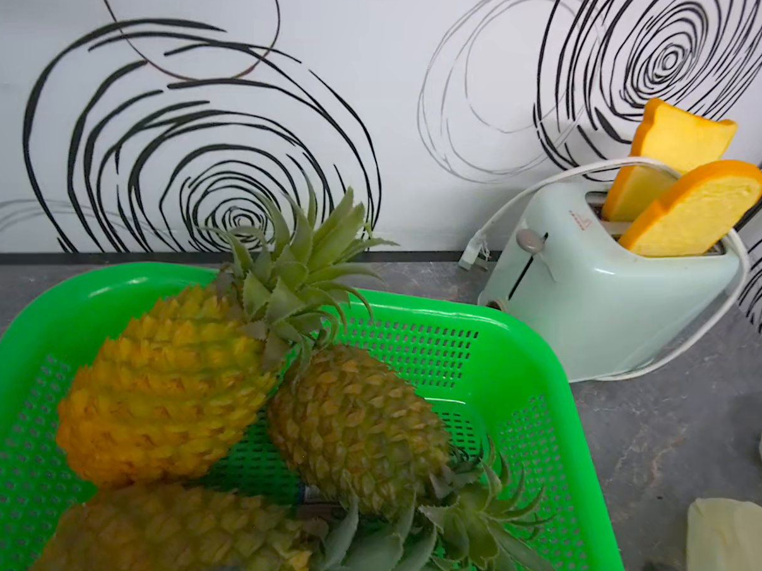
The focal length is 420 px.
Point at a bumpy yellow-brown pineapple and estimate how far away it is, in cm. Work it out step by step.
Position in the image: (360, 435)
Endpoints: (296, 378), (424, 493)
Size in the image = √((424 − 296)² + (493 − 378)²) = 172 px
Real size ≈ 11.2 cm
Distance from the camera = focal length × real size / size in the image = 420 × 11.2 / 172 = 27.3 cm
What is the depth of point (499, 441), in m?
0.387
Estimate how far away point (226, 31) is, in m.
0.336
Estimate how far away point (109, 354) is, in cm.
25.1
